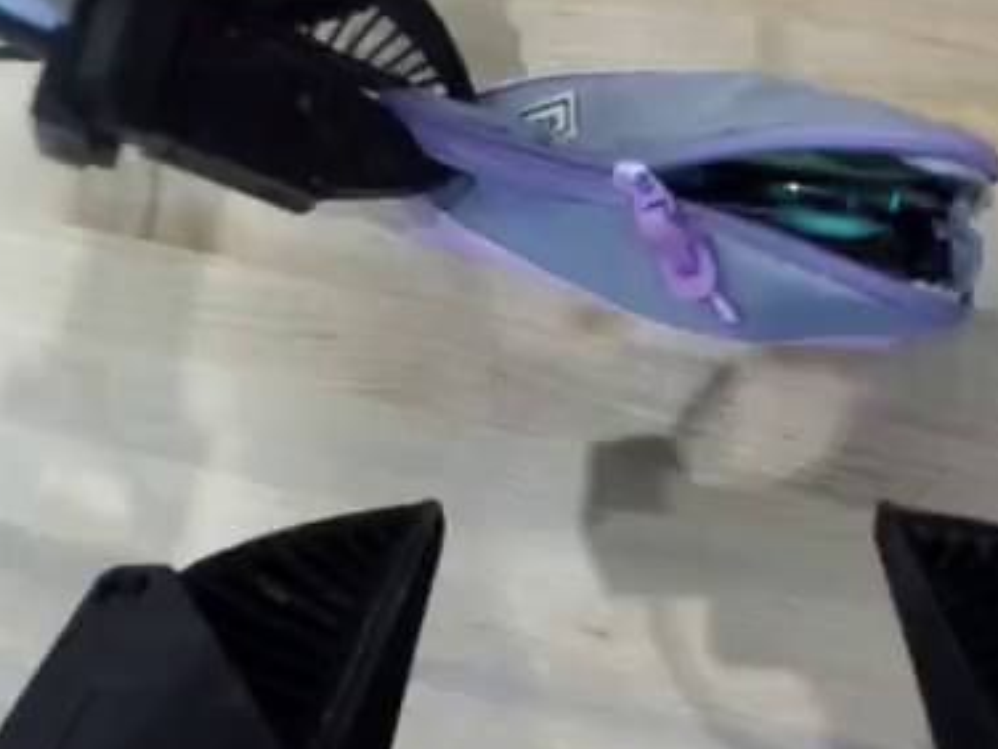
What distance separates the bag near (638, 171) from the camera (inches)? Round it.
12 in

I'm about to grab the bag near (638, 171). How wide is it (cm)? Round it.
9 cm

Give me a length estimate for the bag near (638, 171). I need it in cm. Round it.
19 cm

